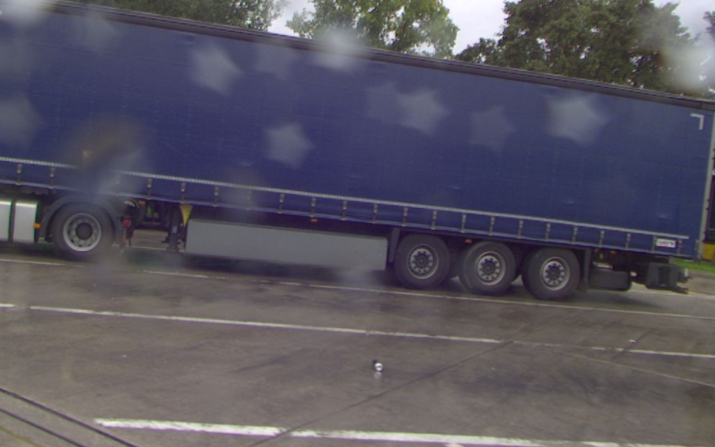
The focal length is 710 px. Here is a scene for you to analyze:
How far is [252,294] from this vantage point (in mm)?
9929

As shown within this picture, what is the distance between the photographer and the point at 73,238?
37.0 ft

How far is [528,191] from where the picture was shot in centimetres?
1317

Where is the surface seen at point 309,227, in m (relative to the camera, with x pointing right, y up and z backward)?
(-0.87, -0.07, -12.61)

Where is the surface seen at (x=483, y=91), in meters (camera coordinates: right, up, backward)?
(2.22, 2.26, -12.87)

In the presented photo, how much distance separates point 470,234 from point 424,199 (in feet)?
3.42

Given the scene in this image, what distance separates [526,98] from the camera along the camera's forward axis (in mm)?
13093

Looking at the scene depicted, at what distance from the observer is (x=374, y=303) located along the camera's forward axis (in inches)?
418

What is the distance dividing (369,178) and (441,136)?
4.90ft

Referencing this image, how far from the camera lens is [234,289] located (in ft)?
35.7

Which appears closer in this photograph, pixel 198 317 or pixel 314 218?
pixel 198 317

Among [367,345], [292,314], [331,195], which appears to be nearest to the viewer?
[367,345]

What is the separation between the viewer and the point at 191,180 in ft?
37.8

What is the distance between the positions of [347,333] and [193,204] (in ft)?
15.7

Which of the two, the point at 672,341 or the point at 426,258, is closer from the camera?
the point at 672,341

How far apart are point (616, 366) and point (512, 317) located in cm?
278

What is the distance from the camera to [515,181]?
13.1 meters

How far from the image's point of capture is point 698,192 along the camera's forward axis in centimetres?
1423

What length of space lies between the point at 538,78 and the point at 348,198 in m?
4.03

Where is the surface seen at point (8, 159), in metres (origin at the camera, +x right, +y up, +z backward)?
(-5.52, 0.97, -10.74)

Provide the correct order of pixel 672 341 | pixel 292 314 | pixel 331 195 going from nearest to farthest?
1. pixel 292 314
2. pixel 672 341
3. pixel 331 195

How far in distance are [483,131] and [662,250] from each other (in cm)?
425

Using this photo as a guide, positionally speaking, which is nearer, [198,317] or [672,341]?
[198,317]
